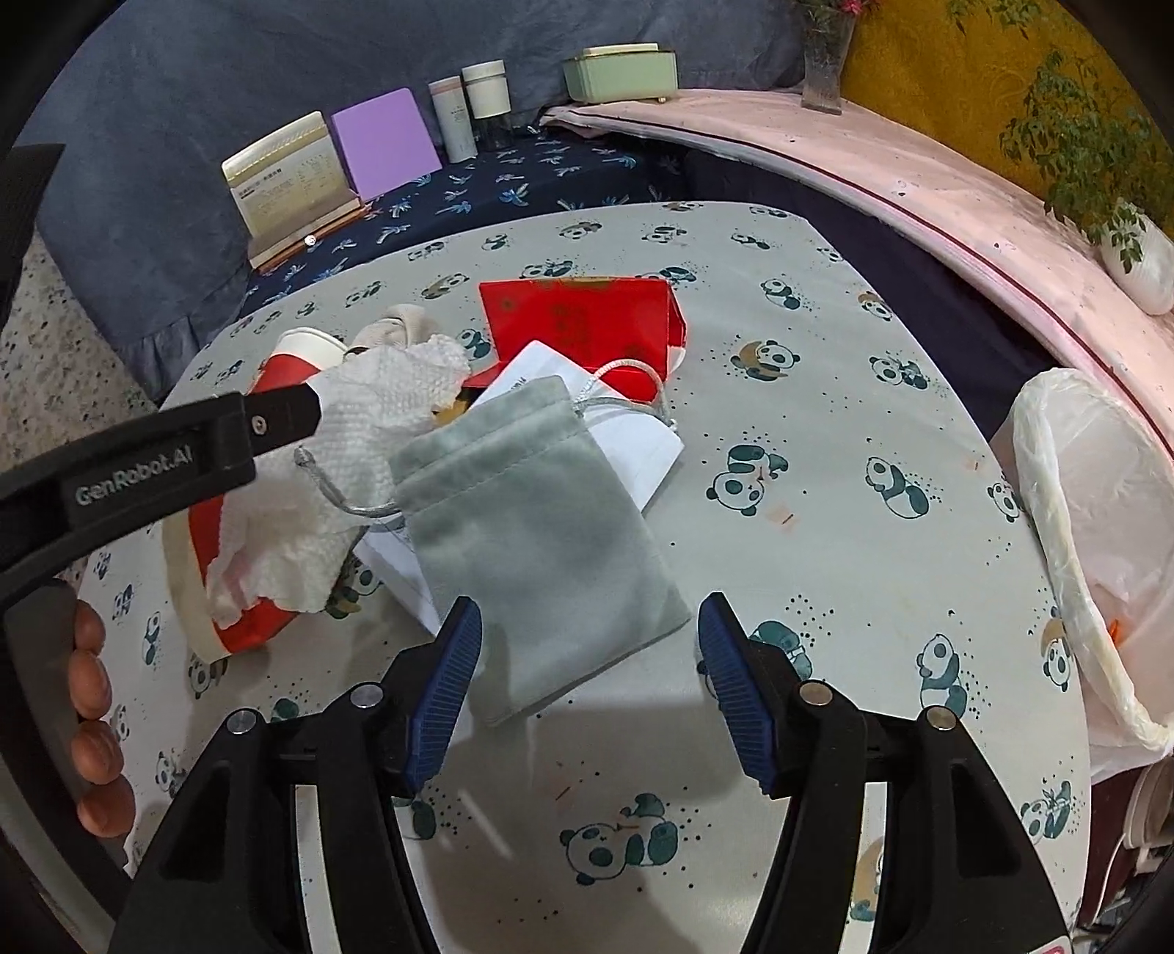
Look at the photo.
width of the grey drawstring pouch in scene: 2.8 inches
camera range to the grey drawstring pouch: 5.7 inches
